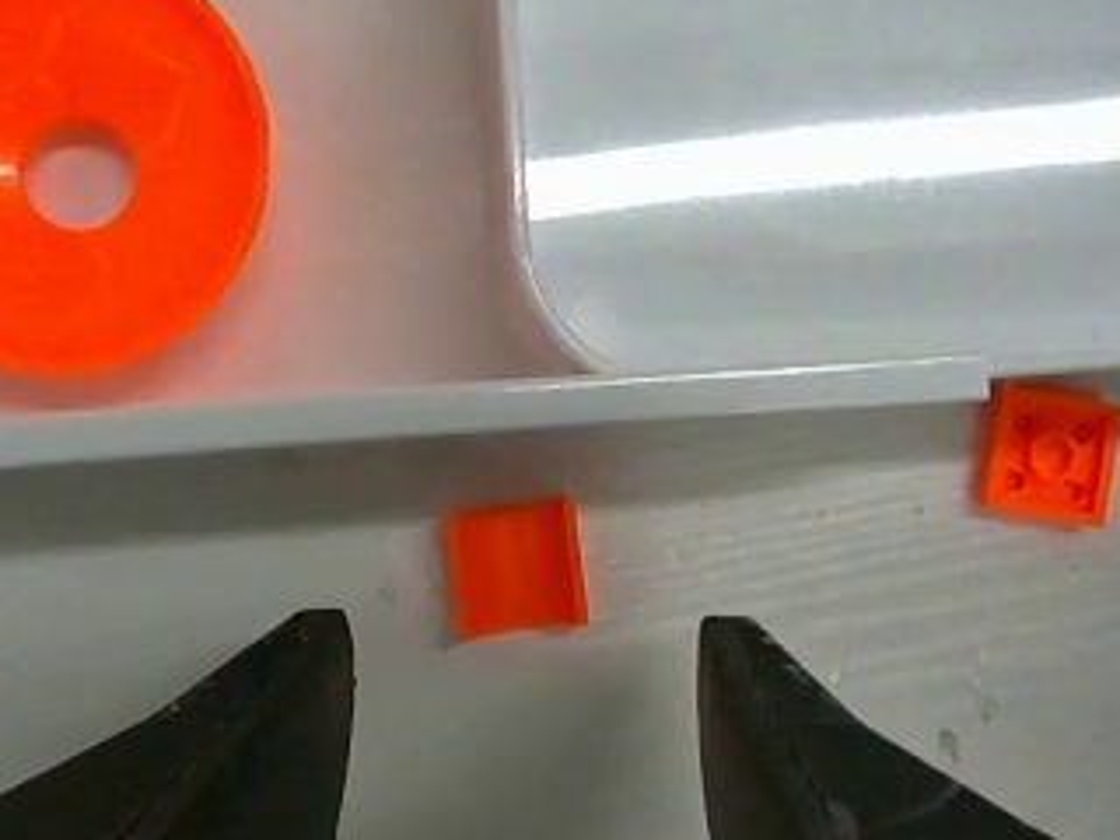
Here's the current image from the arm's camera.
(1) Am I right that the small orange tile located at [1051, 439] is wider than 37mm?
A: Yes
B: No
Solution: B
